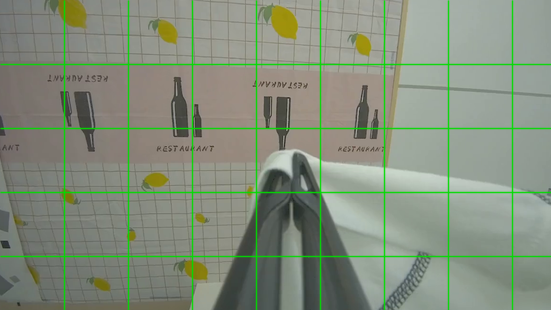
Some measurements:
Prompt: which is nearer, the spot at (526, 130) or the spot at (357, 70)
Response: spot at (357, 70)

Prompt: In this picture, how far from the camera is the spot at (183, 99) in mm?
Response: 713

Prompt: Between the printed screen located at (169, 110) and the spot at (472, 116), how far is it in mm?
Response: 1083

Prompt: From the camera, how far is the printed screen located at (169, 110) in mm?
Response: 717

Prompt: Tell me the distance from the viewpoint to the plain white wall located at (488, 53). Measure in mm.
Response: 786

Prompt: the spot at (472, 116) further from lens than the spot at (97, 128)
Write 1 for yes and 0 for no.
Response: 1

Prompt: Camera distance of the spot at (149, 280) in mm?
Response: 873

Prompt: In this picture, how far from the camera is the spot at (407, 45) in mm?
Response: 748

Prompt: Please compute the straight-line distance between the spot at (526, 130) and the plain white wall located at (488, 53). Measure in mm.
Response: 391

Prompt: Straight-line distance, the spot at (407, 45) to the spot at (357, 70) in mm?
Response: 193

